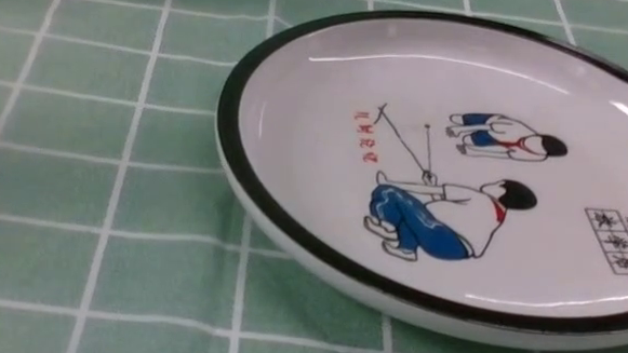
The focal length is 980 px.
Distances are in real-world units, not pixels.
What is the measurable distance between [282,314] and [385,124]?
0.106 metres

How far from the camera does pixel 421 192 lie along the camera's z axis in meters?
0.350

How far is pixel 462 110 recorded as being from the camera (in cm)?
39.4

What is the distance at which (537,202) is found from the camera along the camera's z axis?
0.354m

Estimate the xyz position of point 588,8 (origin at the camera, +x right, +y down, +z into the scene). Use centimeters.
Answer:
(13.1, -8.0, 49.1)

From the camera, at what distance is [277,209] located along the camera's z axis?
0.308 m

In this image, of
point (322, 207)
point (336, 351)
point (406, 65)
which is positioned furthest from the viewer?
point (406, 65)

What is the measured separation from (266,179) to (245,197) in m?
0.019

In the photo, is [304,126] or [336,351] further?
[304,126]

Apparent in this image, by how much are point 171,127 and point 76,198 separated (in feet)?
0.175

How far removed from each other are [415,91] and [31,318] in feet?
0.612

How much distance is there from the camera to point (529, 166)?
1.217 ft

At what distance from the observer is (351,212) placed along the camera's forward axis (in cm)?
33.4

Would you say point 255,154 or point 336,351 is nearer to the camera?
point 336,351

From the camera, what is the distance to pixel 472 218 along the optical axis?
34.1 centimetres

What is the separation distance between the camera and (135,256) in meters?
0.310

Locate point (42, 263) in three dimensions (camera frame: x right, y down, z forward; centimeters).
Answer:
(-8.5, 2.7, 30.1)

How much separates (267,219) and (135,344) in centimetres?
5.6

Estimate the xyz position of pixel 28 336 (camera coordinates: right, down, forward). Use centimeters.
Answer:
(-8.3, 4.6, 27.8)

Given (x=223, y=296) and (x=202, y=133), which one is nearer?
(x=223, y=296)

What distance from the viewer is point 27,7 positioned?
41.7cm

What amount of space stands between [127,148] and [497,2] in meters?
0.213

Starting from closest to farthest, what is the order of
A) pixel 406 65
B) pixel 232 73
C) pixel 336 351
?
pixel 336 351 < pixel 232 73 < pixel 406 65
